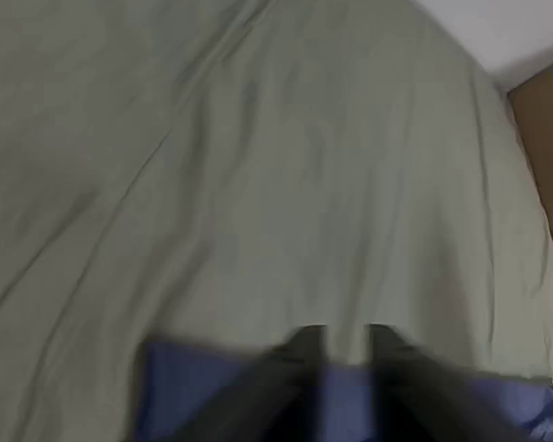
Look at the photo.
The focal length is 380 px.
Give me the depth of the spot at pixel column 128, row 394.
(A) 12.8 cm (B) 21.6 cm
B
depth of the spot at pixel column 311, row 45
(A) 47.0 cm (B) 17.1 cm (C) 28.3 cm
A
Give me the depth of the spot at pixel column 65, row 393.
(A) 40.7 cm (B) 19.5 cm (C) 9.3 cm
B
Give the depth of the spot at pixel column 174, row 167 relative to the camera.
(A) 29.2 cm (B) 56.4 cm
A
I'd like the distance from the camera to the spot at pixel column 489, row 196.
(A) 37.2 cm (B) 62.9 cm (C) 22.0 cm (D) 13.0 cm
B
